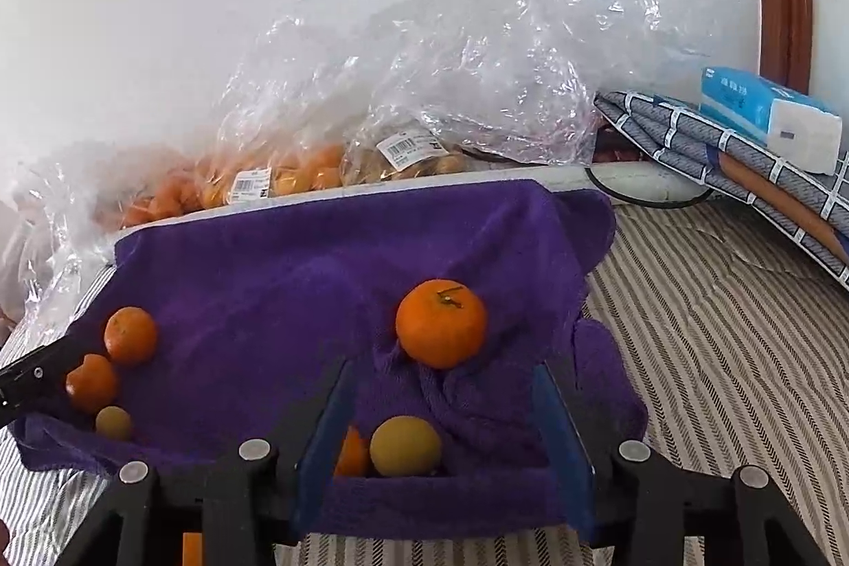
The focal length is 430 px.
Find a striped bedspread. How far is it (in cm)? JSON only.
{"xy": [750, 359], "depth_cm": 17.6}
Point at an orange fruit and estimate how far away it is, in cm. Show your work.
Pixel: (441, 319)
Edge pixels: (400, 303), (482, 344)
Size in pixels = sqrt((482 - 400)^2 + (344 - 303)^2) = 92 px
Real size: about 4.2 cm
Depth = focal length * real size / size in pixels = 430 * 4.2 / 92 = 19.6 cm
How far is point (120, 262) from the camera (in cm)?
28.9
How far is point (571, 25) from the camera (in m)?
0.24
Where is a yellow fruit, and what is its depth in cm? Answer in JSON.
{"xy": [406, 446], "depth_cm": 14.7}
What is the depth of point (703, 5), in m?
0.37
